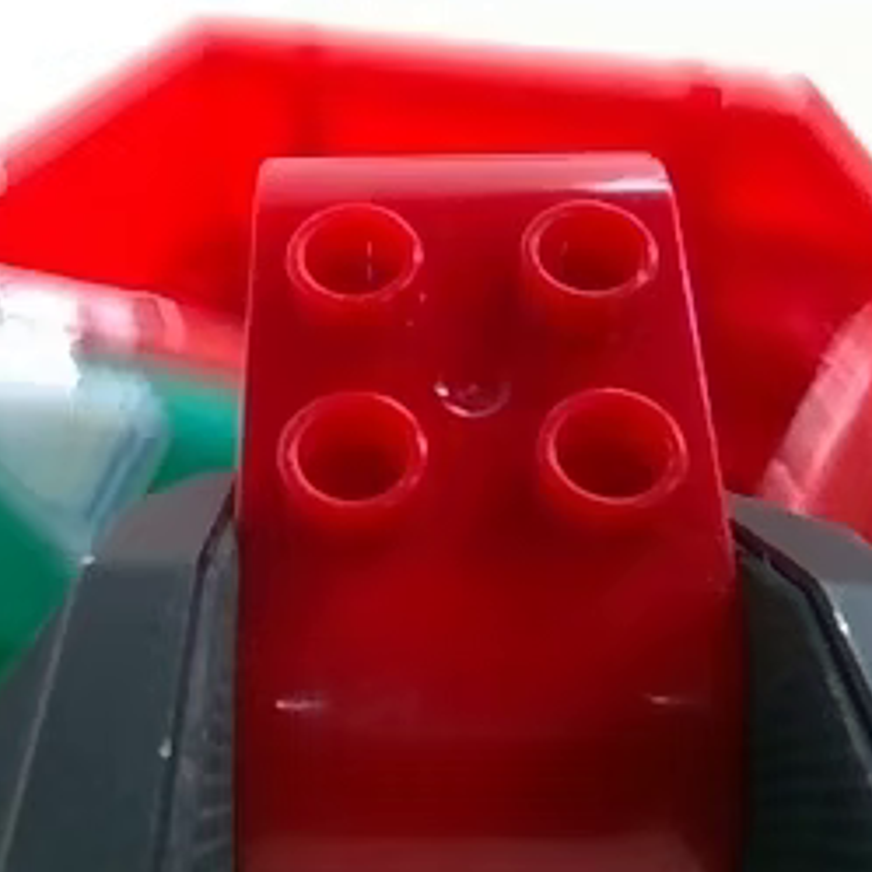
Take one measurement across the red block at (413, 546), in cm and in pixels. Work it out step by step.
Physical span ≈ 2.9 cm
Edge pixels: (243, 546), (726, 546)
Span in the image = 726 - 243 = 483 px
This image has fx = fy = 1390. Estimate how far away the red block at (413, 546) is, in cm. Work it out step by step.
Distance from the camera = focal length · physical span / span in the image = 1390 · 2.9 / 483 = 8.3 cm
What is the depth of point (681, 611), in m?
0.081
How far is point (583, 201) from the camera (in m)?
0.096
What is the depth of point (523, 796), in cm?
7.9
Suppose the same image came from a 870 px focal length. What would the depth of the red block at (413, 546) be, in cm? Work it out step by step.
Distance from the camera = focal length · physical span / span in the image = 870 · 2.9 / 483 = 5.2 cm
